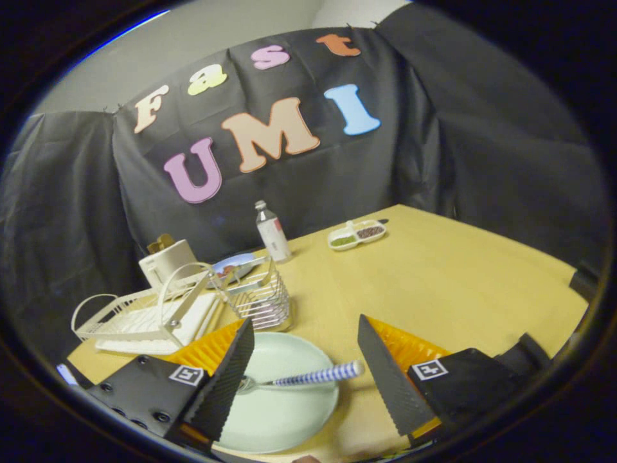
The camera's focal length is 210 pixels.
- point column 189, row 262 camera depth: 0.647 meters.
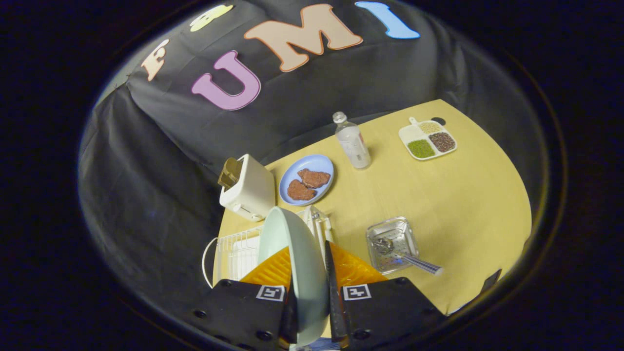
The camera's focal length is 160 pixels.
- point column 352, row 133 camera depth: 0.359 meters.
